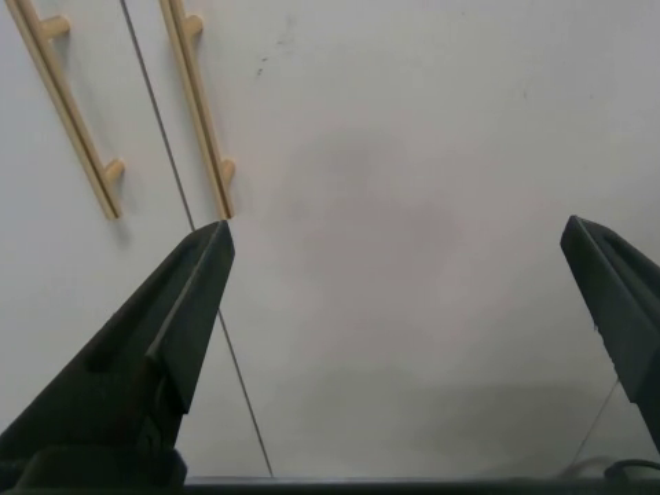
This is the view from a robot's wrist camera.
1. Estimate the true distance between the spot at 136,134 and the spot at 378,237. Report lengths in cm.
17.6
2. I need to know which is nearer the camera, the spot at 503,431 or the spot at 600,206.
spot at 600,206
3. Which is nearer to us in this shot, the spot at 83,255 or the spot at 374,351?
spot at 83,255
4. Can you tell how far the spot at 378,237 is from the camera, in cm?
33.0
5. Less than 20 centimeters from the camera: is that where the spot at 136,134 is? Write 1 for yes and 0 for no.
0
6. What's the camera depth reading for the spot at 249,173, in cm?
30.3
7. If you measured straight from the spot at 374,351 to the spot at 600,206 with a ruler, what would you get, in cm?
23.3
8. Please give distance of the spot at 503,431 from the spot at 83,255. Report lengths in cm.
48.3
